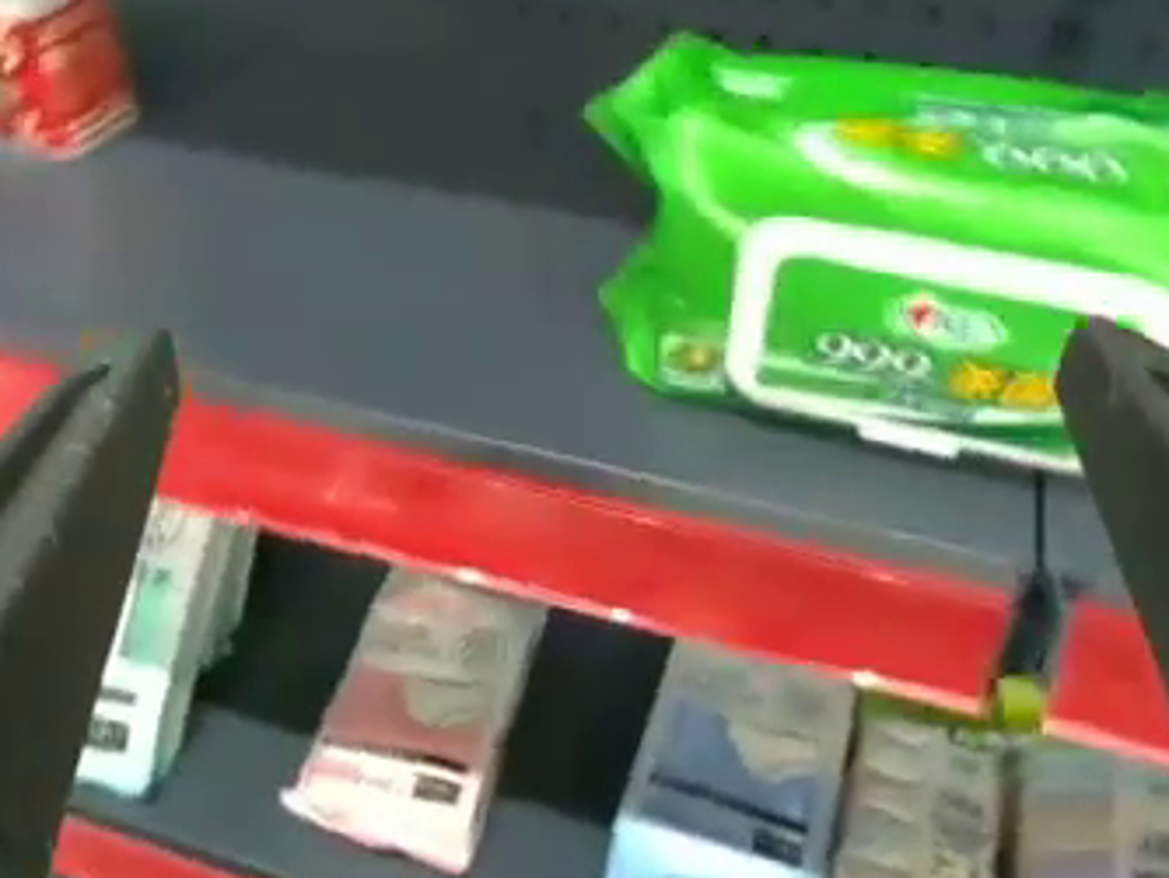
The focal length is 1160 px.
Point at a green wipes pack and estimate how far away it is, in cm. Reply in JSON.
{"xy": [922, 211], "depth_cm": 30.1}
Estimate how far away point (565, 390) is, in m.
0.388
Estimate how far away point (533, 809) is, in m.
0.729
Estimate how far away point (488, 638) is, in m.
0.765
